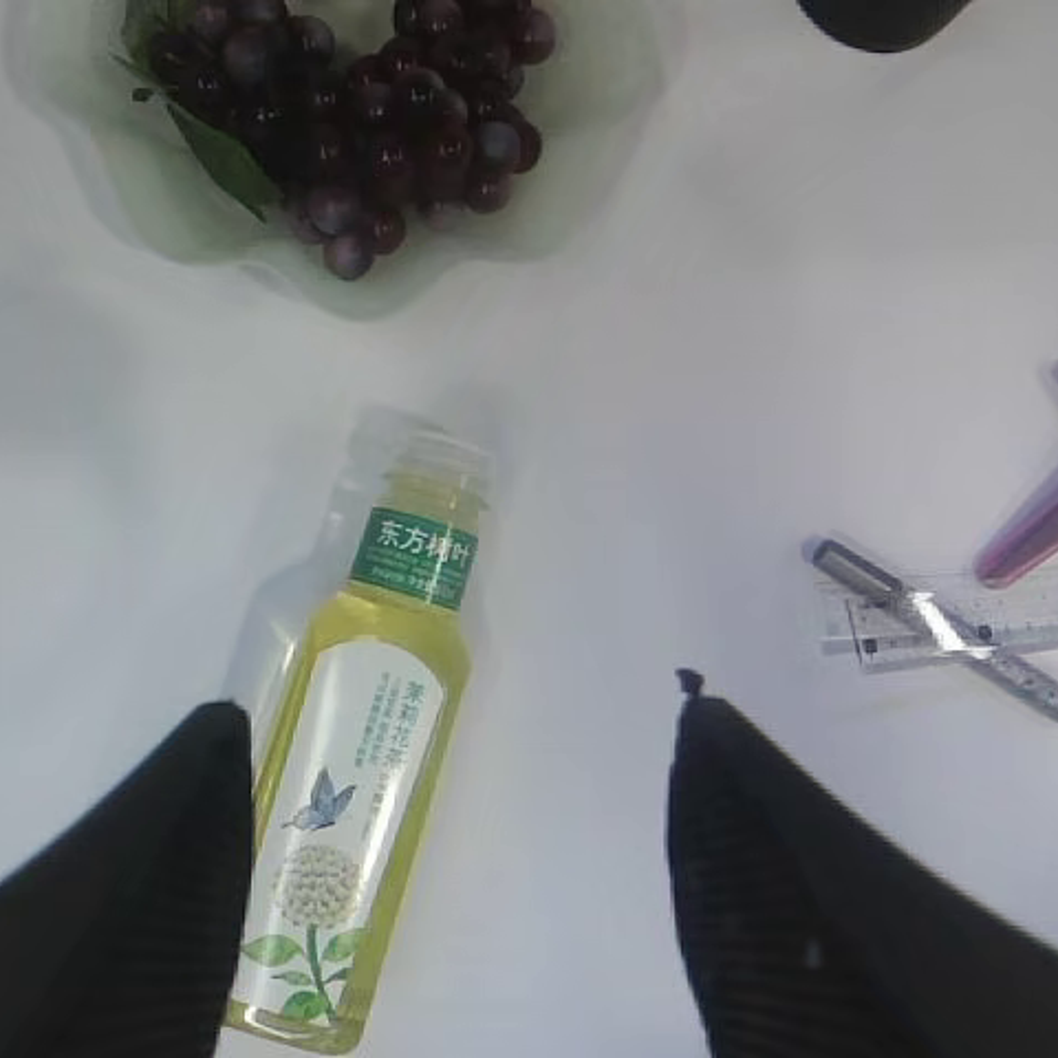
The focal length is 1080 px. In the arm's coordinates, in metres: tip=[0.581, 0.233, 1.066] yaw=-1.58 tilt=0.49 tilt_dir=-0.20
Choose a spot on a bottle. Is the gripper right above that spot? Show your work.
Bottle: at (358, 743)
Spot straight below the gripper: (377, 672)
Offset right in the picture ~ -0.006 m
Offset up in the picture ~ -0.023 m
Picture right, in the arm's axes = (cos(yaw), sin(yaw)) = (cos(-1.58), sin(-1.58)) = (-0.009, -1.000)
Picture up, in the arm's axes = (-sin(yaw), cos(yaw)) = (1.000, -0.009)
Move = offset right * picture right + offset up * picture up = -0.006 * (-0.009, -1.000) + (-0.023) * (1.000, -0.009) = (-0.023, 0.006) m
New position = tip + move = (0.581, 0.233) + (-0.023, 0.006) = (0.558, 0.239) m
Length of the move = sqrt((-0.023)**2 + 0.006**2) = 0.024 m
Lined up (within 0.02 m)? 0.024 >= 0.02, so no
